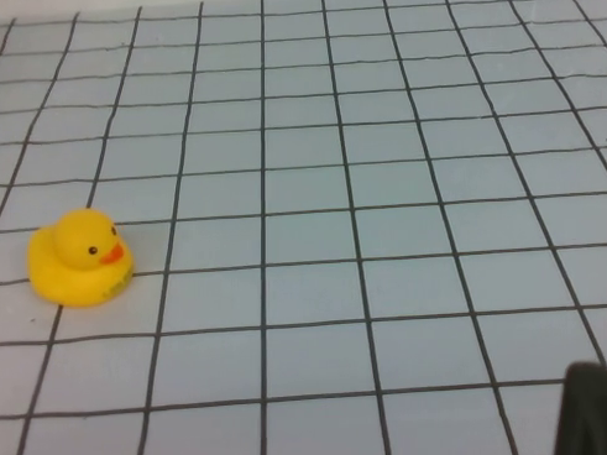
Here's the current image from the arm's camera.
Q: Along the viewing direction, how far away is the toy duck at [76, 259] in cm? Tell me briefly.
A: I'd say 29.3 cm.
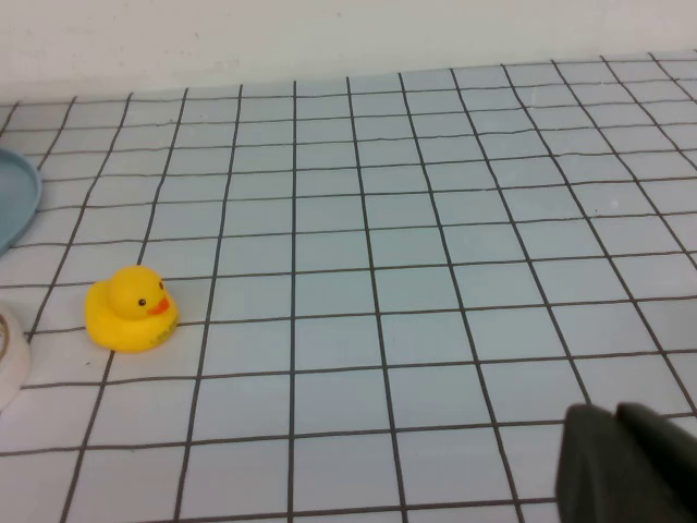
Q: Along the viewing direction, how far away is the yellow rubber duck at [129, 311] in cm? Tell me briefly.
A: I'd say 29.1 cm.
